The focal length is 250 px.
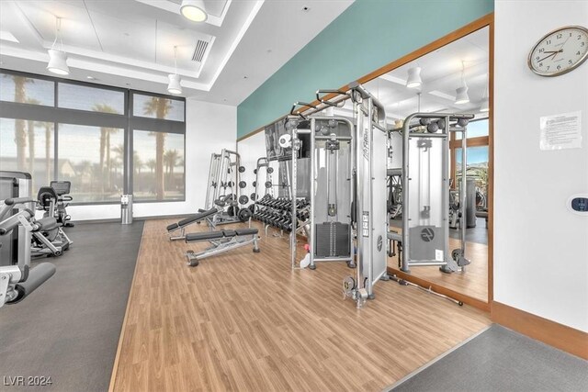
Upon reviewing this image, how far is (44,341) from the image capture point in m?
1.89

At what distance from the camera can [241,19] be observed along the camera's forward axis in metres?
4.56

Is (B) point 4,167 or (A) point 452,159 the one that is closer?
(A) point 452,159

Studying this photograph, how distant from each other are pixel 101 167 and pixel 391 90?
8021 millimetres

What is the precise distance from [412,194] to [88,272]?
445 cm

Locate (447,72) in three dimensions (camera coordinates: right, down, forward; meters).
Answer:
(1.85, -1.48, 3.01)

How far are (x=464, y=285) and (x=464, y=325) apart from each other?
830 millimetres

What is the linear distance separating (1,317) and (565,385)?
13.9 ft

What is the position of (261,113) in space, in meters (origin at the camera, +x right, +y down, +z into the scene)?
(-0.93, -2.35, 7.14)

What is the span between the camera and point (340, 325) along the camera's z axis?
2084 millimetres

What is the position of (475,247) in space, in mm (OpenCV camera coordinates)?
(3085, 875, 4266)

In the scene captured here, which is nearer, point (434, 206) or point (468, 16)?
point (468, 16)

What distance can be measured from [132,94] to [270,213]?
5903 mm

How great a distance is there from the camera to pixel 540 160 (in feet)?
6.12

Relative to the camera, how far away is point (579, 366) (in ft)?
5.26

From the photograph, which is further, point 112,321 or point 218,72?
point 218,72

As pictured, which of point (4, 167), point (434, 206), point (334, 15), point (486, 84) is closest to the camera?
point (486, 84)

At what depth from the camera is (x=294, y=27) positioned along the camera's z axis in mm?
4430

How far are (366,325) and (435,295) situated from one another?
3.60 ft

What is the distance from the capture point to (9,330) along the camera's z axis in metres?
2.03

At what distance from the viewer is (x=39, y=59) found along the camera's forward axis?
18.9ft

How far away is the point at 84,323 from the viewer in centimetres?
215

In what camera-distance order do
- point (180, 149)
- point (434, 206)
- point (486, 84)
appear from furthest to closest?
point (180, 149) → point (434, 206) → point (486, 84)
